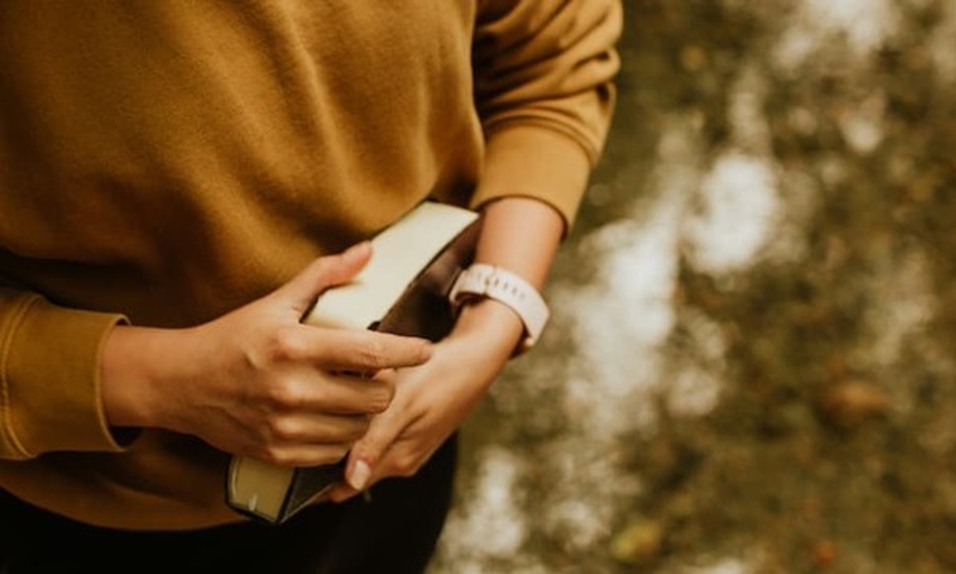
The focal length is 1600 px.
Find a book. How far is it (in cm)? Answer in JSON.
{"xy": [373, 306], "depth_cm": 85.4}
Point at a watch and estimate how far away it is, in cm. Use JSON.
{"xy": [505, 295], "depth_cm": 96.5}
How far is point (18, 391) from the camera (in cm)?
80.3
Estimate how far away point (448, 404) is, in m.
0.93
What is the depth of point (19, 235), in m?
0.78
